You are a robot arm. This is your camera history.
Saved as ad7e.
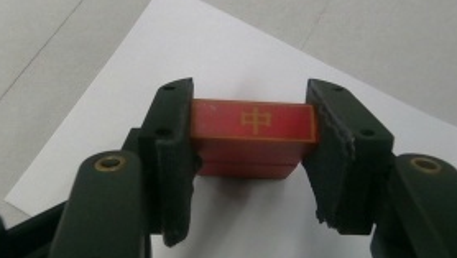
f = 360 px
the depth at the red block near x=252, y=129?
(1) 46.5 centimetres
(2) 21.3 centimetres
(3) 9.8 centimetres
3
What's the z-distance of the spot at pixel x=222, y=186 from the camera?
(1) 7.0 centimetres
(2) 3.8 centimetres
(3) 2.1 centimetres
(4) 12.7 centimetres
4
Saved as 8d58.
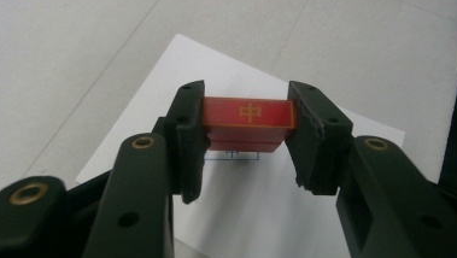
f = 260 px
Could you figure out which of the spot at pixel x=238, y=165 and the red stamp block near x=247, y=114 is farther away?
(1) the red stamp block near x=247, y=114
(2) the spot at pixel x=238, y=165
2
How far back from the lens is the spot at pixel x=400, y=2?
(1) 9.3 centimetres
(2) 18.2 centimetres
2
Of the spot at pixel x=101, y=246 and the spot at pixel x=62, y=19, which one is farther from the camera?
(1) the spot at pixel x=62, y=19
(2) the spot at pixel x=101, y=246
1
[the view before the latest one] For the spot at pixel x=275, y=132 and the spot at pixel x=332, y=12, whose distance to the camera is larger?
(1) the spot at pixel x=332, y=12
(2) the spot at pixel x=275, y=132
1
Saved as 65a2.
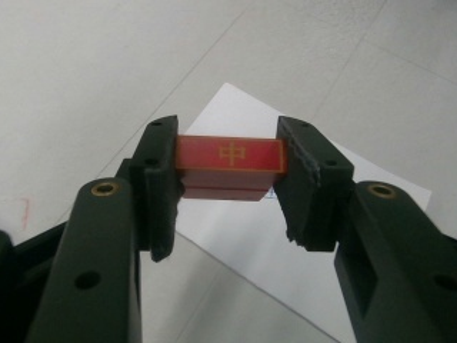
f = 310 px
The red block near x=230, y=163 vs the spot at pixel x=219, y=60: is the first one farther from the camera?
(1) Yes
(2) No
2
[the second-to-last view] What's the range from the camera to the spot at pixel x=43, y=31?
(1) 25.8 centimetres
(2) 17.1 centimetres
2
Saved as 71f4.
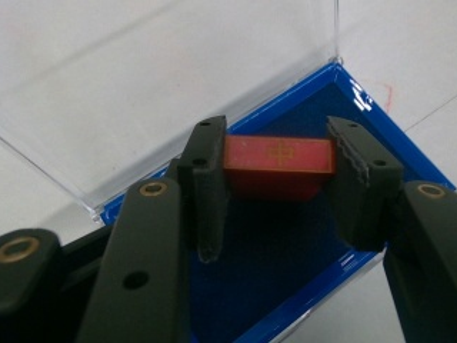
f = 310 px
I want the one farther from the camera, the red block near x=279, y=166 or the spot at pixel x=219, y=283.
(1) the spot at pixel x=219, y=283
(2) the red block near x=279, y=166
1
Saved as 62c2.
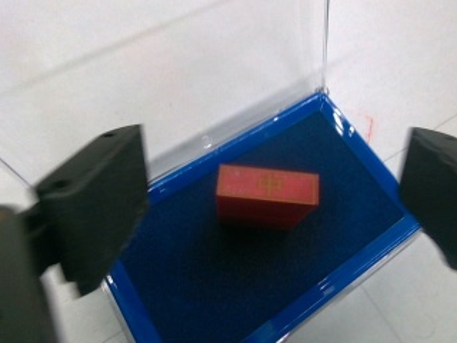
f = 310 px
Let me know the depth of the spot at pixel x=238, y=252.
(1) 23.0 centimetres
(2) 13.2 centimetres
2
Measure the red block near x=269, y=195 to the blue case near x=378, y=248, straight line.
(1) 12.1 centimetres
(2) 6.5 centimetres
2
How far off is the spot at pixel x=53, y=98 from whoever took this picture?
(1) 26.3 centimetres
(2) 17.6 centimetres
2
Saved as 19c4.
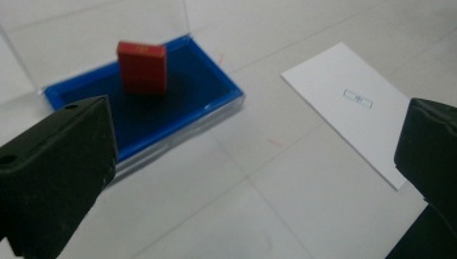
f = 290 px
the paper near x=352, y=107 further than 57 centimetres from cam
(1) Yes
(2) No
2
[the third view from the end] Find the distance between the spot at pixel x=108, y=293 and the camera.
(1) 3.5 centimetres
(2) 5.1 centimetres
2
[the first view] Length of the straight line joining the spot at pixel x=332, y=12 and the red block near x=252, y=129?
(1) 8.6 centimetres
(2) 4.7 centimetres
1
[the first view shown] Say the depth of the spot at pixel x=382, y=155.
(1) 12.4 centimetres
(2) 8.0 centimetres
2
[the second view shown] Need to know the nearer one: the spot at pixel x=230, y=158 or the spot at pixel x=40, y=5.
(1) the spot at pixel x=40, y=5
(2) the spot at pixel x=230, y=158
2
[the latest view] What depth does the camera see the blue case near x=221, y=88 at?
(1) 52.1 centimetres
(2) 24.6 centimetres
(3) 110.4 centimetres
2
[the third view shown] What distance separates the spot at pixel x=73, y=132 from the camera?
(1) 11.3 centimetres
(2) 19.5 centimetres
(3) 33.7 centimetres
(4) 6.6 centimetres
2
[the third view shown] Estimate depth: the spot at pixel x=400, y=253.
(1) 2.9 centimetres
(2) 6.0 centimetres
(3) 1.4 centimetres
2
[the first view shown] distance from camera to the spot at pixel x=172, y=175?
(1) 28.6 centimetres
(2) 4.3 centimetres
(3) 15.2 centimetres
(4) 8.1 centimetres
4
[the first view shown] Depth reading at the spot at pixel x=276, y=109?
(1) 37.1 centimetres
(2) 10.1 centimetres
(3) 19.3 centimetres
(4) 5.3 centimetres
2
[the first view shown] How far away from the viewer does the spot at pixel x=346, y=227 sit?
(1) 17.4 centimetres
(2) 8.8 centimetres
2
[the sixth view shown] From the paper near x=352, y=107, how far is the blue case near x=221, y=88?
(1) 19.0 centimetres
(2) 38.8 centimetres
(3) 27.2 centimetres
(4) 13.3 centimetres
4
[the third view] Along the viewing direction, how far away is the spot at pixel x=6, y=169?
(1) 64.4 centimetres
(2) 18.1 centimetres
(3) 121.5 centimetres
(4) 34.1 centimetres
2
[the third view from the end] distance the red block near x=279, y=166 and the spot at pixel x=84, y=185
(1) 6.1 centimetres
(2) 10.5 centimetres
2
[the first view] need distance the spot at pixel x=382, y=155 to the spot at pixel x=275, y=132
2.9 centimetres
